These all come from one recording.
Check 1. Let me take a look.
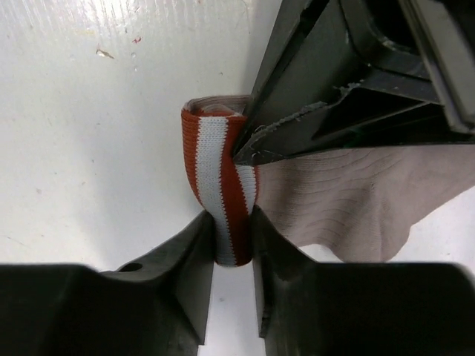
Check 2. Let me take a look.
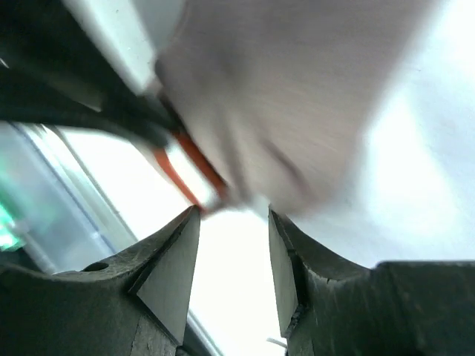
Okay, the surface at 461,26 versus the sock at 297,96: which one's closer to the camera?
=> the surface at 461,26
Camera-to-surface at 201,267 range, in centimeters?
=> 23.7 cm
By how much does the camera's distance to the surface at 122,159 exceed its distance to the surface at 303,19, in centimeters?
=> 12.0 cm
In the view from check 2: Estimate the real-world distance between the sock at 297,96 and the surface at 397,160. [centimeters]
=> 4.6 cm
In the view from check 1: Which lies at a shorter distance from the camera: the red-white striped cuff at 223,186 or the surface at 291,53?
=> the surface at 291,53
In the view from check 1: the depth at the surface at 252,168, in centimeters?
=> 12.5 cm
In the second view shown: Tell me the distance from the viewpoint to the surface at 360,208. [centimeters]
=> 12.8 cm
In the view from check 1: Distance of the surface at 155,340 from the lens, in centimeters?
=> 6.0 cm
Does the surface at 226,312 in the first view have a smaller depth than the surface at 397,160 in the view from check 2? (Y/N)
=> N
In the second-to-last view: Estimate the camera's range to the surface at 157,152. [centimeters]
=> 13.8 cm
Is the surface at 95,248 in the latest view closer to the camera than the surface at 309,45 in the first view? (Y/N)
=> N
